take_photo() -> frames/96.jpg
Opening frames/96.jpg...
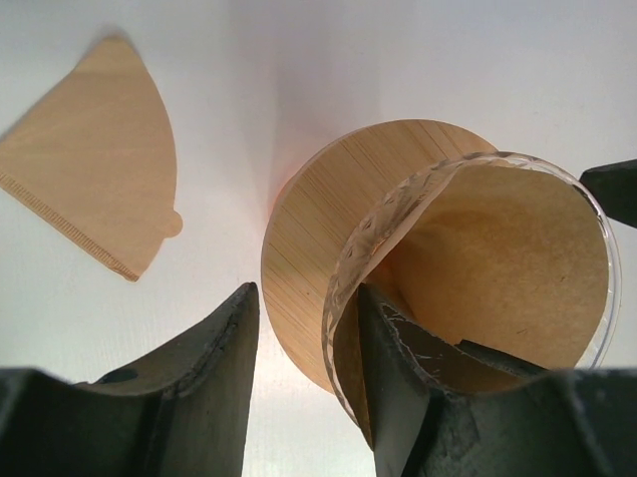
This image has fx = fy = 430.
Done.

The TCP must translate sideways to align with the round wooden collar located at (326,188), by 0.007 m to the right.
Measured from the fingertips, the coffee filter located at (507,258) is 0.072 m away.
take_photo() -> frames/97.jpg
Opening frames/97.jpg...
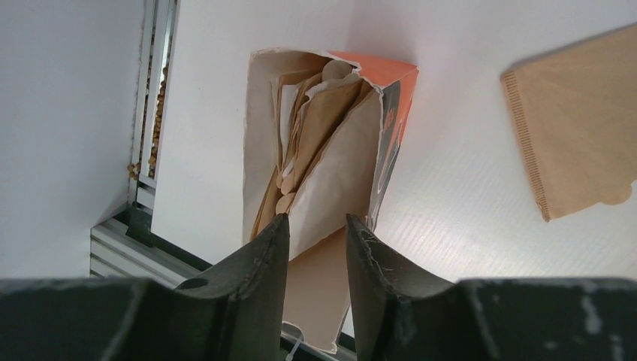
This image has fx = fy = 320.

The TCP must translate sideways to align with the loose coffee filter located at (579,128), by 0.173 m to the right.
